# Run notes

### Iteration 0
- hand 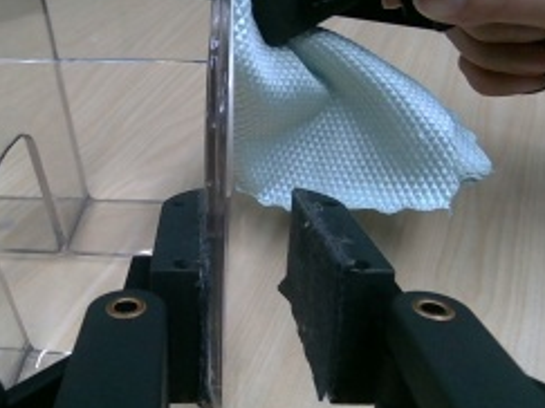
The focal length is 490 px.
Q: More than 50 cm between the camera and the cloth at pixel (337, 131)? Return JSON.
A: {"estimate": false}
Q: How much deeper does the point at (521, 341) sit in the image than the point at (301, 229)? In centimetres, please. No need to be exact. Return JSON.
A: {"estimate_cm": 12}

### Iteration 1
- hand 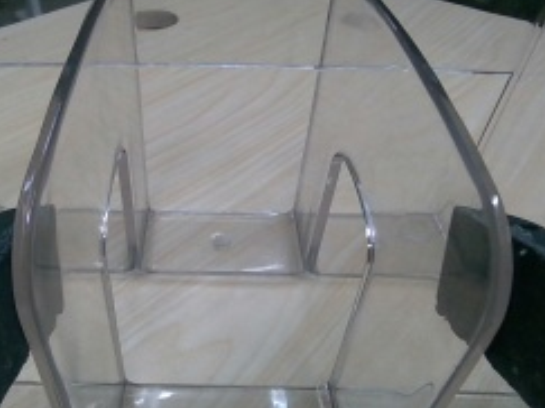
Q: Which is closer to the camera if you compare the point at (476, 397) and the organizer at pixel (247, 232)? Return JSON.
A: {"estimate": "point at (476, 397)"}
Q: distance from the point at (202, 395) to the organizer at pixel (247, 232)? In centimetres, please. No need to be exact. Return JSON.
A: {"estimate_cm": 9}
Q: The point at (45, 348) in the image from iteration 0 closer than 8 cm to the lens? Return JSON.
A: {"estimate": false}
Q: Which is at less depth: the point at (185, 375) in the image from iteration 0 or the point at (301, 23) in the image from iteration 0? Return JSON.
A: {"estimate": "point at (185, 375) in the image from iteration 0"}

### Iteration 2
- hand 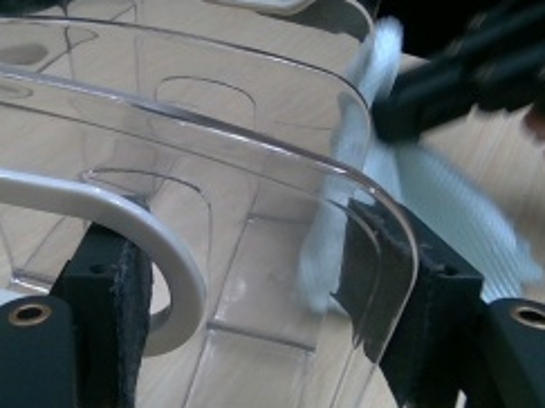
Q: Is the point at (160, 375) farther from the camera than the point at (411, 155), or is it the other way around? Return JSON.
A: {"estimate": "point at (411, 155)"}
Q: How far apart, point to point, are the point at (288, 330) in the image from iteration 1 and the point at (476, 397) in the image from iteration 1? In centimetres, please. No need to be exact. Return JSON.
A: {"estimate_cm": 7}
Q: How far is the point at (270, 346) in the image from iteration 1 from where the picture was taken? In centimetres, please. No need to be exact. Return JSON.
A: {"estimate_cm": 20}
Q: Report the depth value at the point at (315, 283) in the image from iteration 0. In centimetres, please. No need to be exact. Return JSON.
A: {"estimate_cm": 9}
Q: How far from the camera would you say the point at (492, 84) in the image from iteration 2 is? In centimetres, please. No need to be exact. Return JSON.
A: {"estimate_cm": 21}
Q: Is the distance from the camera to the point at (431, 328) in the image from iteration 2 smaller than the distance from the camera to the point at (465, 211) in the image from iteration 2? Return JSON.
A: {"estimate": true}
